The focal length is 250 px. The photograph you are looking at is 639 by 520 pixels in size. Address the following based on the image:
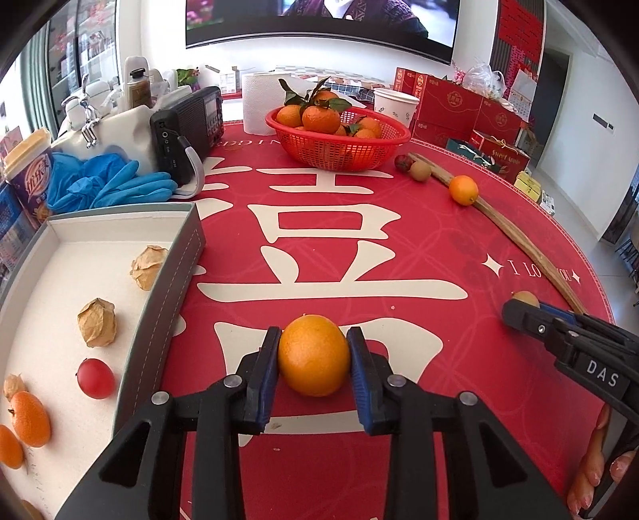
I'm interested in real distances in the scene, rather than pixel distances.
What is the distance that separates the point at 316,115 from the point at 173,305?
21.7cm

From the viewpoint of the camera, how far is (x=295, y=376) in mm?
95

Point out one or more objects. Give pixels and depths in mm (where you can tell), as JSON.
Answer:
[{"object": "orange", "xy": [314, 354], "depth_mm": 96}, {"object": "red tabletop", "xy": [399, 223], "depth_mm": 202}, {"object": "red tomato", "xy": [95, 378]}, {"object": "grey-walled tray", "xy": [159, 312], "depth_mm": 106}, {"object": "black radio", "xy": [187, 133]}, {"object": "red basket", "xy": [340, 145], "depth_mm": 208}]

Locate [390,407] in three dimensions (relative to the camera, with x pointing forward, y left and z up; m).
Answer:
(0.069, -0.025, -0.043)

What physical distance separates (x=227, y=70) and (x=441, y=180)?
64.23 inches

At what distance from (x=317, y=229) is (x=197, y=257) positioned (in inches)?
3.64

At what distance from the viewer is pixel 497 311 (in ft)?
0.487

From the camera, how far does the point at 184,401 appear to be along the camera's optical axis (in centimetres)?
6.9

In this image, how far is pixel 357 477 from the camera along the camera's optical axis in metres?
0.085

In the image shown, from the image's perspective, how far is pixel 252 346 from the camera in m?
0.127

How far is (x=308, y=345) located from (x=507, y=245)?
0.241 metres

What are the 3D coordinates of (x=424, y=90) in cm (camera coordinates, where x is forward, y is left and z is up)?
(93.3, -58.8, 97.0)

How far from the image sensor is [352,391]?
0.373 ft

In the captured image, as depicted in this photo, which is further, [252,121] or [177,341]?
[252,121]

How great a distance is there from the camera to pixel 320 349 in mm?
97

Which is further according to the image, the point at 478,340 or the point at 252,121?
the point at 252,121

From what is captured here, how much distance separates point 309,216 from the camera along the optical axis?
0.199 metres

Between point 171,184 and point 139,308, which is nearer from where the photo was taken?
point 139,308
